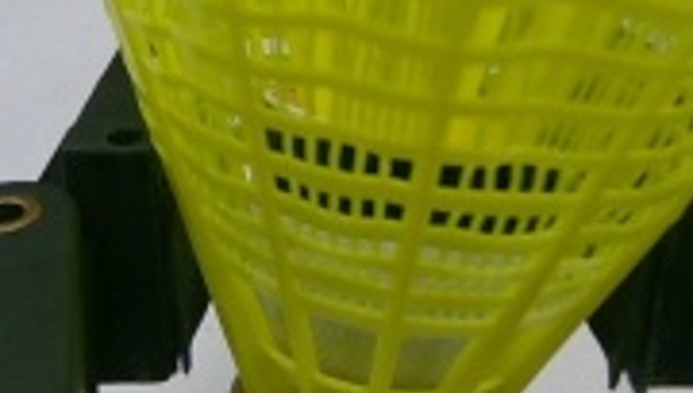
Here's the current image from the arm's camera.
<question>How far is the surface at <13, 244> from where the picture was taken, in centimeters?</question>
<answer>7.3 cm, roughly.</answer>
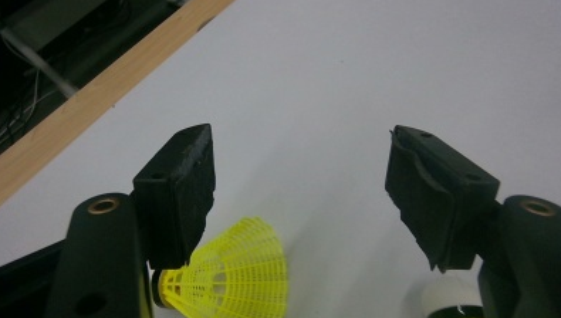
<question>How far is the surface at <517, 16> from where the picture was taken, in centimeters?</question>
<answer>25.1 cm, roughly.</answer>
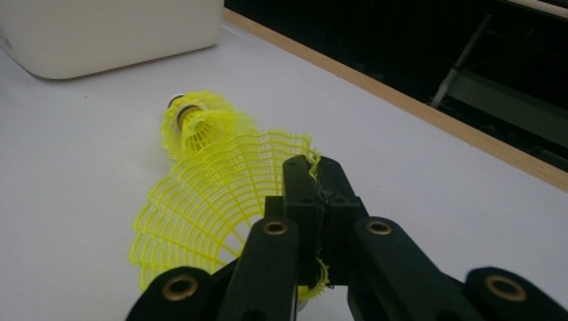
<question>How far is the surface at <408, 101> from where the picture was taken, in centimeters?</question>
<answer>46.7 cm, roughly.</answer>
